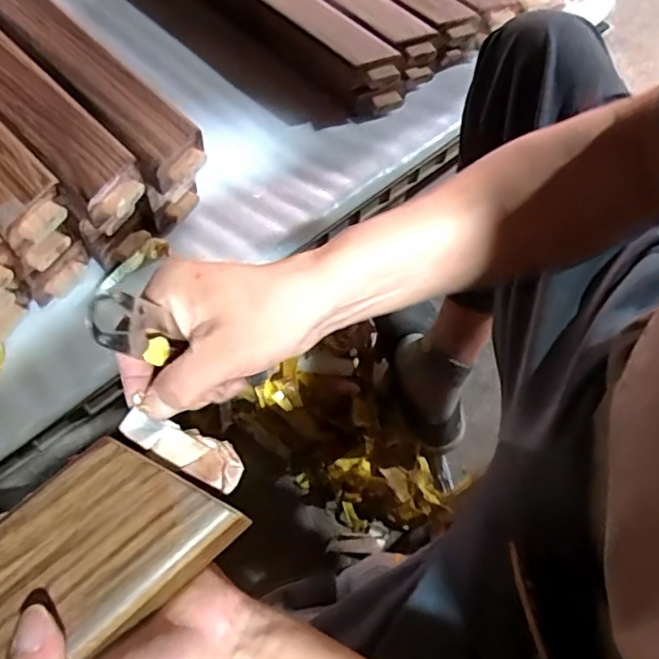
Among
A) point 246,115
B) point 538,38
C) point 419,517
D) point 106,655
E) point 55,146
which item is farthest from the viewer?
point 246,115

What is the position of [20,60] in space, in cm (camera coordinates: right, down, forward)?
(-37.7, -32.8, 71.2)

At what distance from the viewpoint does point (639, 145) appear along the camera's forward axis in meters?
0.362

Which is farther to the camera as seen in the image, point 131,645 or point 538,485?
point 538,485

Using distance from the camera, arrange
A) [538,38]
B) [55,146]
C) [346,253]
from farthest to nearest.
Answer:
[55,146] → [538,38] → [346,253]

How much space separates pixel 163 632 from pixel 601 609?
233 millimetres

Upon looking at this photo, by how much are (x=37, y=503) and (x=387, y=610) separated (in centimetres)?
21.5

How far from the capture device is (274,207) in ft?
2.434

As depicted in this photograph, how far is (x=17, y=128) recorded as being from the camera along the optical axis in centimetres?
65.4

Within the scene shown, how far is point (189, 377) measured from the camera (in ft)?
0.957

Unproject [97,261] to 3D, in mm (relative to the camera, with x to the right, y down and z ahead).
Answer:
(-279, -82, 701)

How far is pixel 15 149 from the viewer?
641 mm

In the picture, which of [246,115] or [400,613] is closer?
[400,613]

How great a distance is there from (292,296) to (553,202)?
0.176 m

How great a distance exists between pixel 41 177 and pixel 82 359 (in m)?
0.198

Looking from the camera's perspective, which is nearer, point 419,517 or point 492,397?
point 419,517

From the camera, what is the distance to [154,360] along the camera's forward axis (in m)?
0.302

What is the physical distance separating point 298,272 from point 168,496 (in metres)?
0.132

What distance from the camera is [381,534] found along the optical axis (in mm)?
728

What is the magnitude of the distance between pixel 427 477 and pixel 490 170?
488 mm

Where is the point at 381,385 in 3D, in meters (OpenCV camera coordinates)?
(0.068, 0.073, 0.765)

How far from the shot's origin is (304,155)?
2.690 feet

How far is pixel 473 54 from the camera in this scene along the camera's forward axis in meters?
0.945
